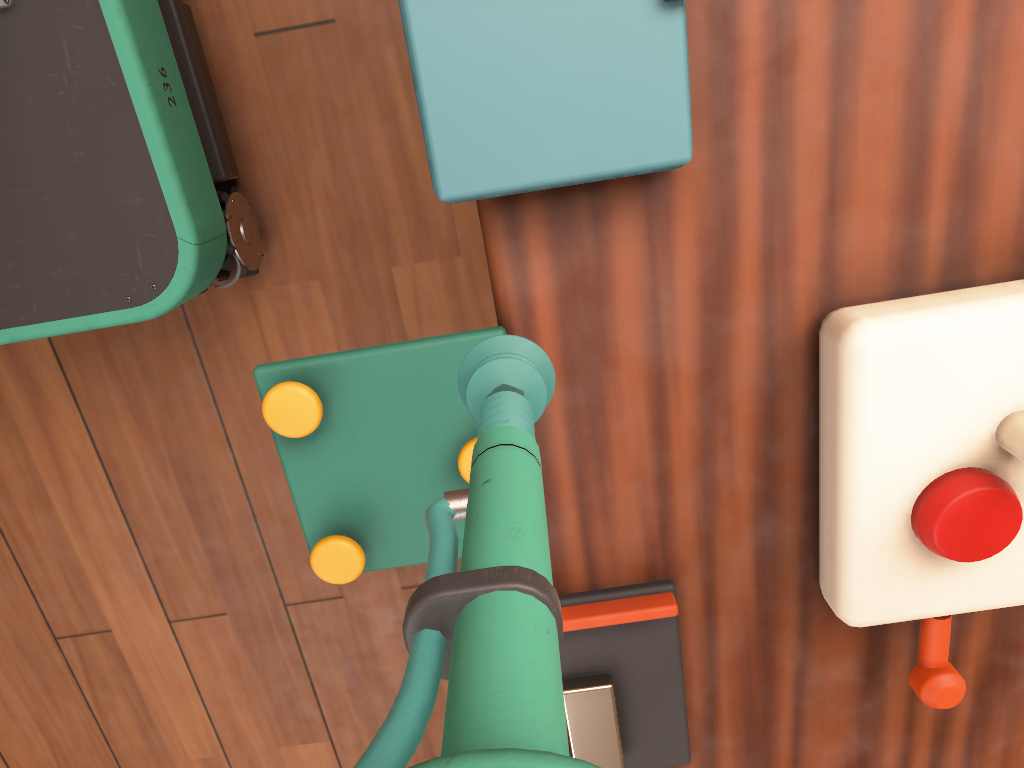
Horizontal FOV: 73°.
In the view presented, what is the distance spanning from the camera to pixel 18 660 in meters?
1.416

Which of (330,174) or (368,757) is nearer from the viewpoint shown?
(368,757)

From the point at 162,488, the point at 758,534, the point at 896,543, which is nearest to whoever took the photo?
the point at 896,543

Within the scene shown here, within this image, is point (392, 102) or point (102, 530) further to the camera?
point (102, 530)

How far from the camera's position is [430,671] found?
0.361 ft

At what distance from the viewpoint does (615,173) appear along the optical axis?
36.1cm

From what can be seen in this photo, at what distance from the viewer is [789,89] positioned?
15.06 inches

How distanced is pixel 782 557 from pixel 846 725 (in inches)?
7.01

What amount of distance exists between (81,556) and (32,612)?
182 millimetres

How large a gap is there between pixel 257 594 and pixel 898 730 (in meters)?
1.161

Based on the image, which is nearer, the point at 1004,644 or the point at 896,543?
the point at 896,543

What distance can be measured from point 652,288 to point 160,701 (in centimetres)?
152.2

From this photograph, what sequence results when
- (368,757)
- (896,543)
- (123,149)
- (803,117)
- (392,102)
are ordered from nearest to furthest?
(368,757) → (803,117) → (896,543) → (123,149) → (392,102)

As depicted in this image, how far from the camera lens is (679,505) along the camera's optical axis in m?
0.477

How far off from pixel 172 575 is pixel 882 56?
1.417m

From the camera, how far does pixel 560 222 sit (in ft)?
1.334

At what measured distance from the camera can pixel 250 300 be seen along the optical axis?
45.38 inches

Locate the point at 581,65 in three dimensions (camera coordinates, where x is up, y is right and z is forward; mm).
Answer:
(158, 34, 341)

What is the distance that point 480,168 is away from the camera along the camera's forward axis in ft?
1.172

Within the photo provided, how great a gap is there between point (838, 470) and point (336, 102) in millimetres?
914

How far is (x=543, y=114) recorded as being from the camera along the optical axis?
0.348 metres

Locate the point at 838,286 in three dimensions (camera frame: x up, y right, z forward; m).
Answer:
(0.060, 0.201, 0.423)

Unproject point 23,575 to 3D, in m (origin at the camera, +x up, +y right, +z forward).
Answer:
(-0.374, -0.955, 1.341)
